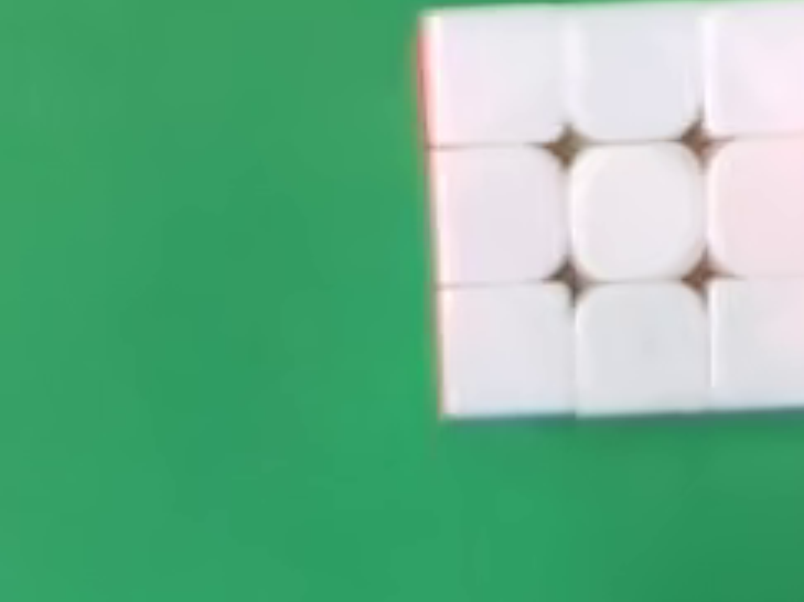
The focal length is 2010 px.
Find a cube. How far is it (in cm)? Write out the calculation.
Position in the image: (633, 203)
Edges: (629, 5), (644, 411)
Size in pixels = sqrt((644 - 629)^2 + (411 - 5)^2) = 406 px
Actual size: about 5.6 cm
Depth = focal length * actual size / size in pixels = 2010 * 5.6 / 406 = 27.7 cm
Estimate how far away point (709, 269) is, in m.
0.283
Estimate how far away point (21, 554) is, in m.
0.343
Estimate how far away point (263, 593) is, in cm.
34.3
